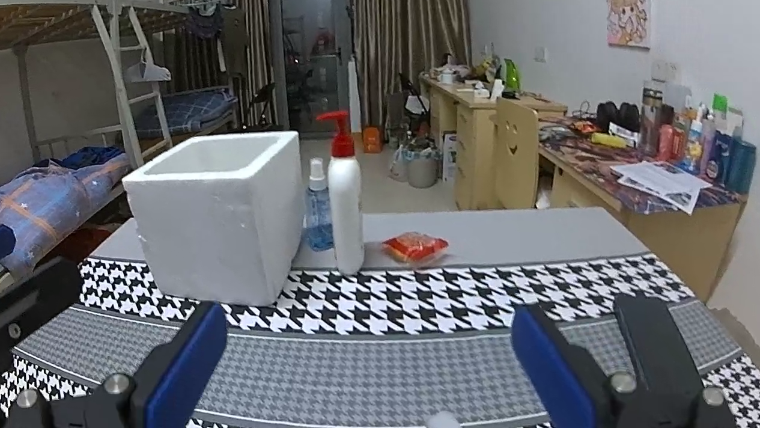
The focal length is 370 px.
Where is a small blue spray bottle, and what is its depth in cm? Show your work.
Location: (317, 214)
Endpoints: (312, 159), (319, 251)
Span in pixels = √((319 − 312)² + (251 − 159)²) = 92 px
True span ≈ 13.2 cm
Depth = focal length × true span / span in pixels = 370 × 13.2 / 92 = 53.1 cm
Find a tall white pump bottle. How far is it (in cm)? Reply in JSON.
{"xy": [345, 202], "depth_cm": 42.3}
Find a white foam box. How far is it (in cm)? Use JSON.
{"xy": [216, 214], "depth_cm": 35.5}
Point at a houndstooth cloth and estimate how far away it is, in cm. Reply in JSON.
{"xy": [368, 371], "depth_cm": 31.7}
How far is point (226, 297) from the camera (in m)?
0.40
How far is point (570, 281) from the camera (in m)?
0.42
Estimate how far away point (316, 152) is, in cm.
366.0
